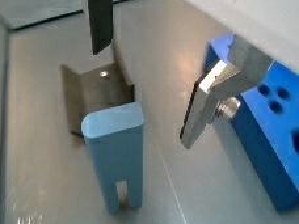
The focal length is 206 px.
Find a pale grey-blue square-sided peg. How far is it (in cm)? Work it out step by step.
Position in the image: (115, 152)
Edges: (94, 165), (142, 153)
Size in pixels = √((142 − 94)² + (165 − 153)²) = 49 px
Physical size ≈ 4.7 cm
Distance from the camera = focal length × physical size ÷ size in pixels = 206 × 4.7 ÷ 49 = 19.8 cm
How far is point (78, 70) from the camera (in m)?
0.422
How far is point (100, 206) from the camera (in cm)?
29.5
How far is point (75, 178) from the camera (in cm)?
31.6
